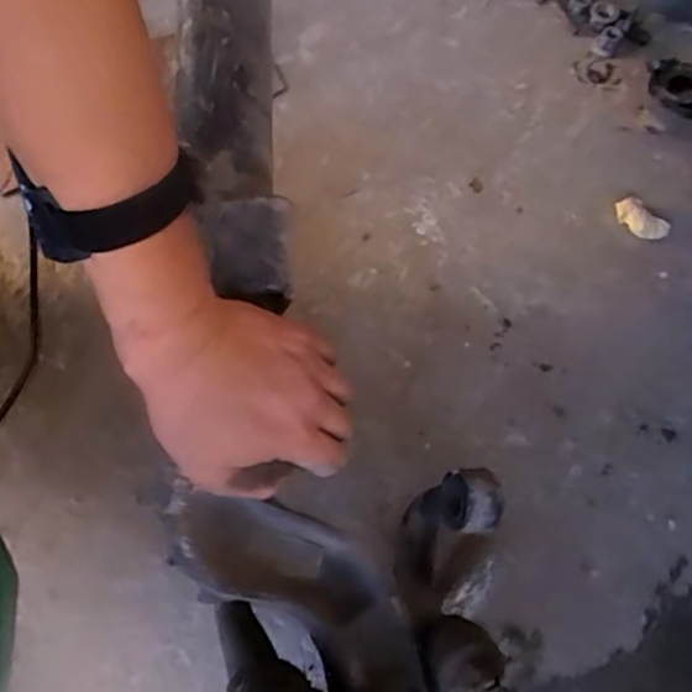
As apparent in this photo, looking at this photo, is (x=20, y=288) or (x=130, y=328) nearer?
(x=130, y=328)

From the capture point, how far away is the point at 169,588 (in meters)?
0.534

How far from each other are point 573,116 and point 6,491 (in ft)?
2.112

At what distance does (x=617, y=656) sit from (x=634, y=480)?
14.0cm

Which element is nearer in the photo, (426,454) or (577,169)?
(426,454)

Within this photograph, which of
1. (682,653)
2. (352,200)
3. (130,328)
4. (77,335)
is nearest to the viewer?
(130,328)

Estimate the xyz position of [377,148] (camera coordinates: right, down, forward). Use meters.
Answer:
(0.031, -0.195, 0.685)

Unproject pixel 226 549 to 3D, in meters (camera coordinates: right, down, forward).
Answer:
(-0.070, 0.119, 0.403)

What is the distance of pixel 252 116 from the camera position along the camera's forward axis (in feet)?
1.507

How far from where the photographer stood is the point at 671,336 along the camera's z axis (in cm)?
62.7

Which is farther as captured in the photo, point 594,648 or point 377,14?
point 377,14

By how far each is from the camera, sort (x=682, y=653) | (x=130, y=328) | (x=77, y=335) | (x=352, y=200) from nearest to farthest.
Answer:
(x=130, y=328) → (x=682, y=653) → (x=77, y=335) → (x=352, y=200)

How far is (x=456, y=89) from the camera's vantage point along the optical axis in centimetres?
71.6

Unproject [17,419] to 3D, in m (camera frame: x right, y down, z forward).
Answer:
(-0.277, 0.062, 0.583)

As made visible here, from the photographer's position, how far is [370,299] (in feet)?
2.067

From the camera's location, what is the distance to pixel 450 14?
0.745 meters

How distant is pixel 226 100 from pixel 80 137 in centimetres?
21.3

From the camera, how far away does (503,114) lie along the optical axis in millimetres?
707

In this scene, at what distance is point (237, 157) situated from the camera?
1.472 feet

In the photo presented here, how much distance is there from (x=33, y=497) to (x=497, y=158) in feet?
1.711

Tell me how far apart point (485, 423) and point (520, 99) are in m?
0.346

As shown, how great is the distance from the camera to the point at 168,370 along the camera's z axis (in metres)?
0.353

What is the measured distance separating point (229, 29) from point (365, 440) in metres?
0.333
